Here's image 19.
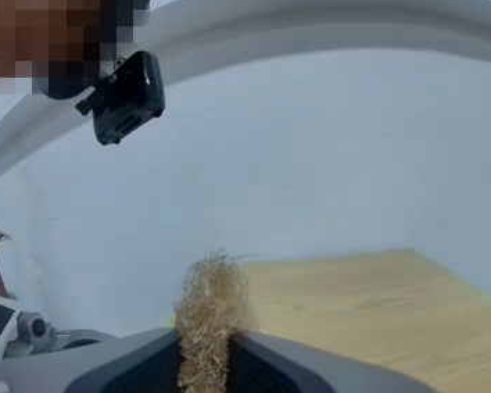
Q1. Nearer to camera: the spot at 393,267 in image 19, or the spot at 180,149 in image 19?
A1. It's the spot at 393,267 in image 19.

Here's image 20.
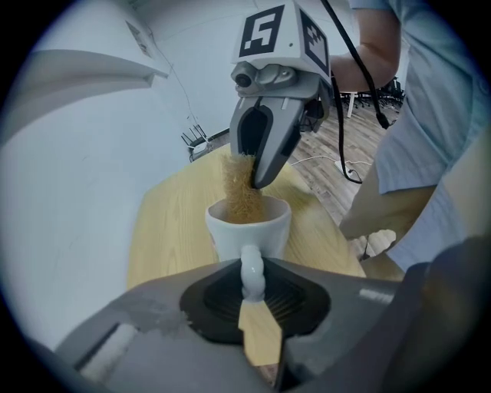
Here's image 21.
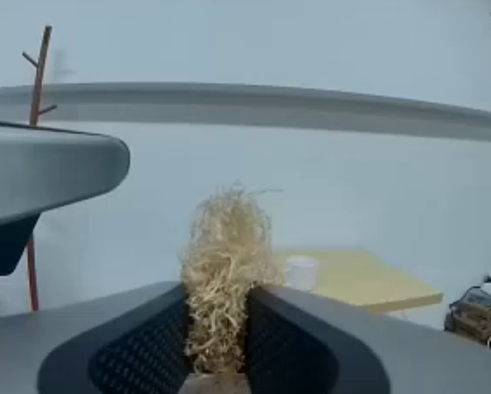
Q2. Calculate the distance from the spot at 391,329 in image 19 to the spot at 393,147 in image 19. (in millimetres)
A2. Best guess: 492mm.

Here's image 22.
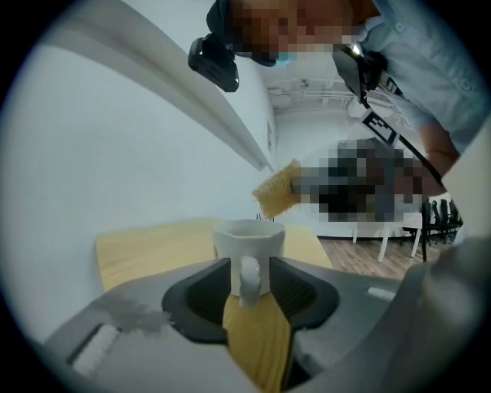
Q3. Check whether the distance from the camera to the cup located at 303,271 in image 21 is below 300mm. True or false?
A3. False

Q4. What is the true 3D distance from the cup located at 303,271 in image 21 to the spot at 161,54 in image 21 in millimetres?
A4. Around 997mm.

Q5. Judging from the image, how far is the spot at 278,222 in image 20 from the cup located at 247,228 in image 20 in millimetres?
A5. Around 33mm.

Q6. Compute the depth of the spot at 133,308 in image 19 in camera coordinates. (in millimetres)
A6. 667mm or so.

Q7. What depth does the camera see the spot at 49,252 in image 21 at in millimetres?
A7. It's roughly 1138mm from the lens.

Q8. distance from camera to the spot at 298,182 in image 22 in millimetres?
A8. The camera is 128mm from the spot at 298,182 in image 22.

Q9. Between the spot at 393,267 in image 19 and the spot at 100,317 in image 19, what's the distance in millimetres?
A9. My estimate is 1099mm.

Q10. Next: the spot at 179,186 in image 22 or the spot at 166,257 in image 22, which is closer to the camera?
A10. The spot at 166,257 in image 22, by the look of it.

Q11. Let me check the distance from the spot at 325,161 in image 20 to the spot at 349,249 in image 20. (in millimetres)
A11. approx 1238mm

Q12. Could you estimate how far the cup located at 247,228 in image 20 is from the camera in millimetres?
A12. 107mm.

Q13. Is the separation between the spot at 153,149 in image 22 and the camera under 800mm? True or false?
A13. True

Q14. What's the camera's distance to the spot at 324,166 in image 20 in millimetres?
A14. Maybe 1038mm.

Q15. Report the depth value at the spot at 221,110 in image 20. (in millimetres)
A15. I'd say 1792mm.

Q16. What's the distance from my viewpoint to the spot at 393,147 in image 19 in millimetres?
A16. Maybe 558mm.

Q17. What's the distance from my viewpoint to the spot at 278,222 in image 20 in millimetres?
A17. Roughly 114mm from the viewpoint.

